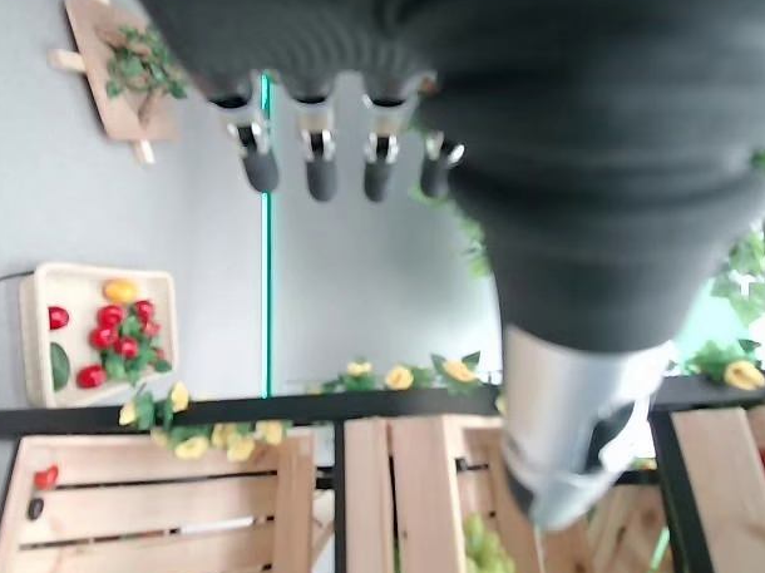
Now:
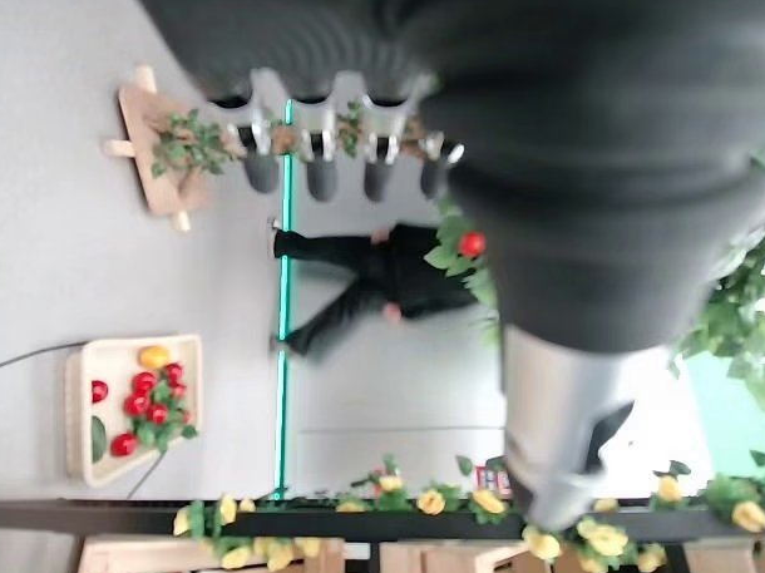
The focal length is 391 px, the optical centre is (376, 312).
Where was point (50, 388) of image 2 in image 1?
[4, 312]
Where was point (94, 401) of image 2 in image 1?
[53, 327]
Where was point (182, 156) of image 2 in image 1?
[140, 75]
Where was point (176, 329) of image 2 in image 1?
[145, 267]
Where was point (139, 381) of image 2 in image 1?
[105, 314]
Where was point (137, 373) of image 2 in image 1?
[102, 305]
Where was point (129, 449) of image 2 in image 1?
[97, 381]
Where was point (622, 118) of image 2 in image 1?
on the gripper
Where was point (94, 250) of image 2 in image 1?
[45, 170]
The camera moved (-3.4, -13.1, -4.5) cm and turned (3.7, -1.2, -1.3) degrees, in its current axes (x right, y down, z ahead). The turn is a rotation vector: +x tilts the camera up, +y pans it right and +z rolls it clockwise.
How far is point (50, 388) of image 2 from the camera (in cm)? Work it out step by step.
Same point in image 1: (4, 312)
Lens distortion: small
Corrected for the turn = (4, 312) rotated by (-3.7, 1.2, 1.3) degrees = (19, 329)
Disparity in y = 329 - 388 = -59 px
Pixels from centre = 329 - 312 = 17 px
Depth = (focal length * move down - pixels from centre * move ahead) / disparity = (391 * (-13.1) - 17 * (-4.5)) / (-59) = (-5122.1 - (-76.5)) / (-59) = -5045.6 / (-59) = 85.5 cm
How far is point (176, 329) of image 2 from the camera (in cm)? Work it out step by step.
Same point in image 1: (145, 267)
Lens distortion: small
Corrected for the turn = (145, 267) rotated by (-3.7, 1.2, 1.3) degrees = (158, 288)
Disparity in y = 288 - 329 = -41 px
Pixels from centre = 288 - 312 = -24 px
Depth = (focal length * move down - pixels from centre * move ahead) / disparity = (391 * (-13.1) - (-24) * (-4.5)) / (-41) = (-5122.1 - 108) / (-41) = -5230.1 / (-41) = 127.6 cm
